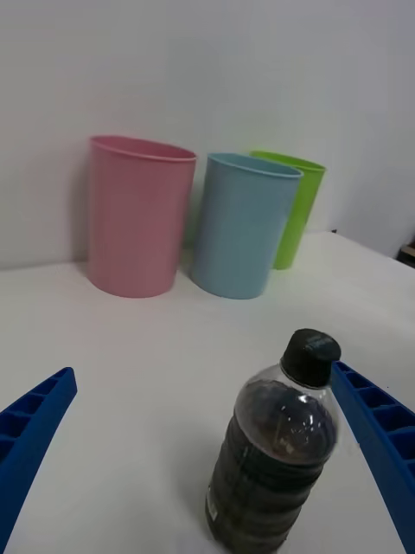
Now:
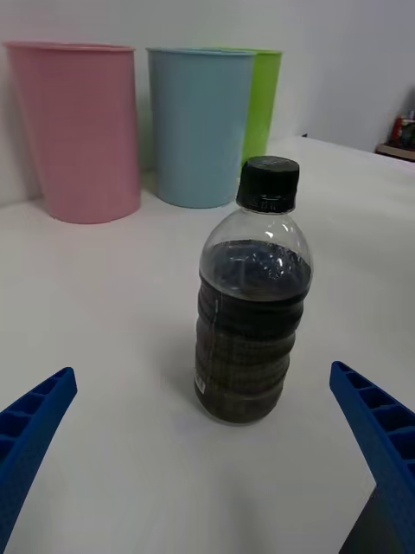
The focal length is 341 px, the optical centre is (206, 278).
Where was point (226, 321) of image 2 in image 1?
[251, 469]
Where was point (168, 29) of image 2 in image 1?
[227, 134]
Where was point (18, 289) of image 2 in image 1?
[51, 359]
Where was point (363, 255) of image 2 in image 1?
[380, 379]
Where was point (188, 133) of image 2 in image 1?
[231, 232]
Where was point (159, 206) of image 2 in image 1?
[191, 288]
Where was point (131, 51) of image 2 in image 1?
[194, 160]
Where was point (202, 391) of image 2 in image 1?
[213, 518]
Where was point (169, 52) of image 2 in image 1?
[228, 165]
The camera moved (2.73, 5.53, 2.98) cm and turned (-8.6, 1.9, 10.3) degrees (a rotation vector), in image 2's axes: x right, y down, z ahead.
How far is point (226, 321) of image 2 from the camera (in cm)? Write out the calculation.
In image 1: (251, 469)
Lens distortion: small
Corrected for the turn = (251, 469) rotated by (8.6, -1.9, -10.3) degrees = (264, 397)
Parallax in y = 397 - 321 = 76 px
Pixels from centre = 397 - 278 = 119 px
Depth = (focal length · move down - pixels from centre · move ahead) / parallax = (341 · 5.53 - 119 · 2.98) / 76 = (1885.73 - 354.62) / 76 = 1531.11 / 76 = 20.1 cm
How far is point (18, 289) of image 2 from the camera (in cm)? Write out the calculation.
In image 1: (51, 359)
Lens distortion: small
Corrected for the turn = (51, 359) rotated by (8.6, -1.9, -10.3) degrees = (54, 334)
Parallax in y = 334 - 289 = 45 px
Pixels from centre = 334 - 278 = 56 px
Depth = (focal length · move down - pixels from centre · move ahead) / parallax = (341 · 5.53 - 56 · 2.98) / 45 = (1885.73 - 166.88) / 45 = 1718.85 / 45 = 38.2 cm
